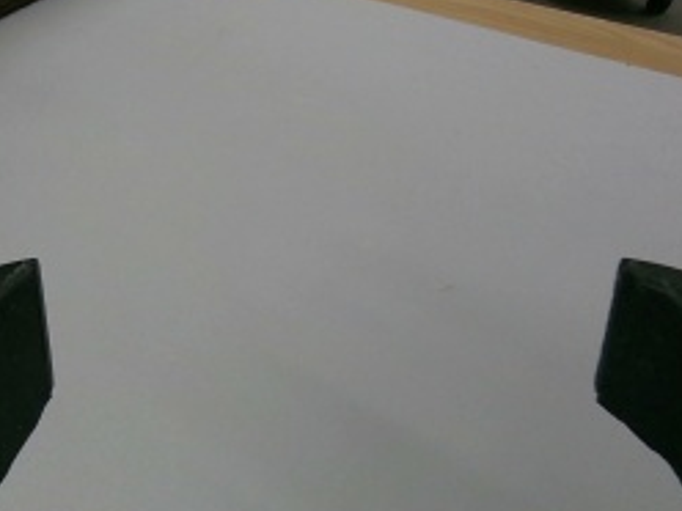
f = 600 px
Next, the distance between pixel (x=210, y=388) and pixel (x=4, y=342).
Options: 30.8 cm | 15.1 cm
15.1 cm
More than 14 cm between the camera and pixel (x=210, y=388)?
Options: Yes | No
Yes
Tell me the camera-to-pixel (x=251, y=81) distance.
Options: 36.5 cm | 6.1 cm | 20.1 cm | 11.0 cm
36.5 cm
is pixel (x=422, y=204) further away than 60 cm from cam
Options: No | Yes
No
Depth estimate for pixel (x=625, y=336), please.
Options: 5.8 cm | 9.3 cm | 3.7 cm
9.3 cm
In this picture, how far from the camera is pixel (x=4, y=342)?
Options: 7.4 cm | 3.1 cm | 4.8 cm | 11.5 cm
7.4 cm
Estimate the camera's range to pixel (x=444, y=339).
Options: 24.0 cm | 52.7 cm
24.0 cm
